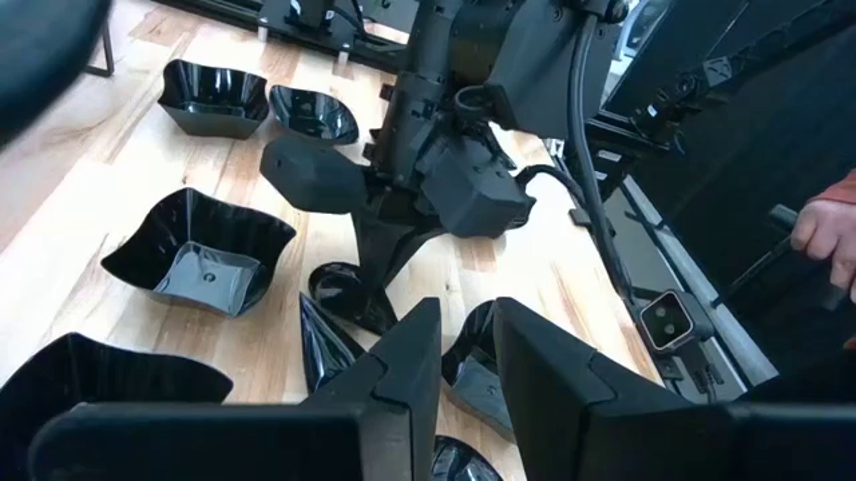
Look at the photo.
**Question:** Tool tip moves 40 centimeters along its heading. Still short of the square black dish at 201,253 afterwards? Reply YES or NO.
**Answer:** NO.

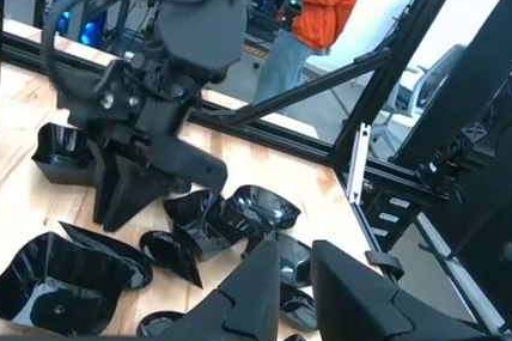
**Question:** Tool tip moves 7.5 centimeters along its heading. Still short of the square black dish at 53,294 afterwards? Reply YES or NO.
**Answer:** YES.

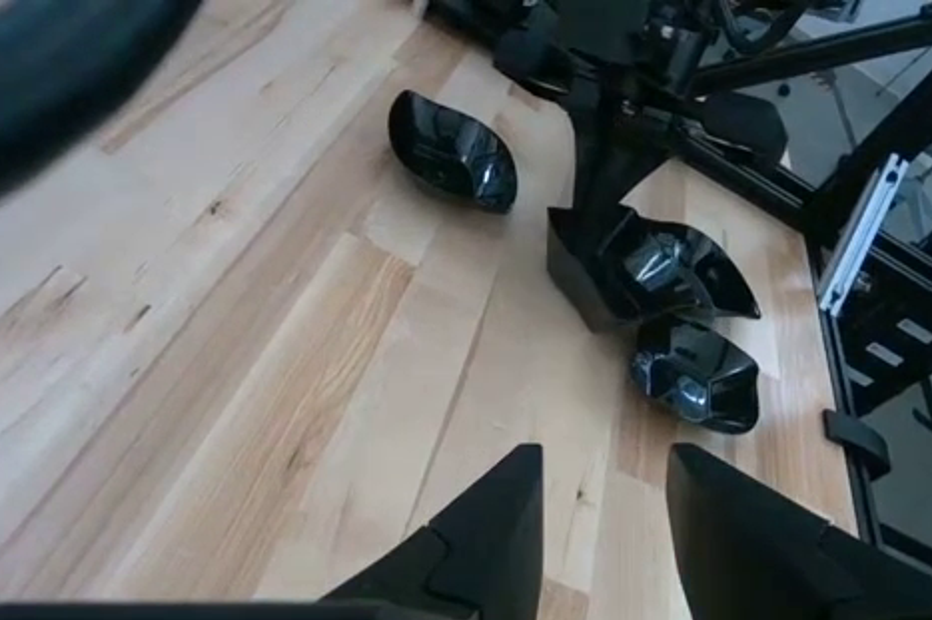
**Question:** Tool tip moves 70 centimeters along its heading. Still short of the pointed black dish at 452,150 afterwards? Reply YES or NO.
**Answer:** NO.

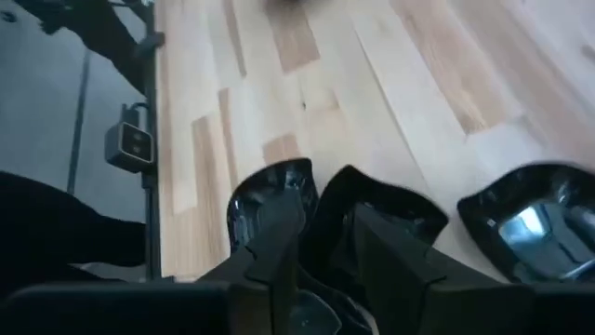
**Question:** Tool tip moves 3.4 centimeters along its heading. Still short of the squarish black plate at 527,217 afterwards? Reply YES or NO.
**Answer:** YES.

